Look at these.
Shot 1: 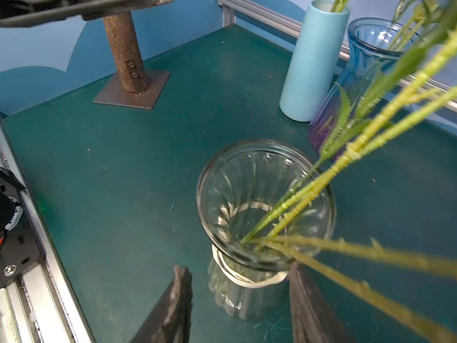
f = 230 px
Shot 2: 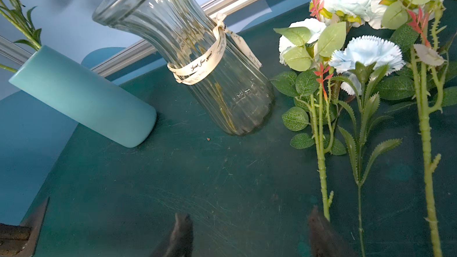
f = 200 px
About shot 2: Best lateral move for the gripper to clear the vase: right.
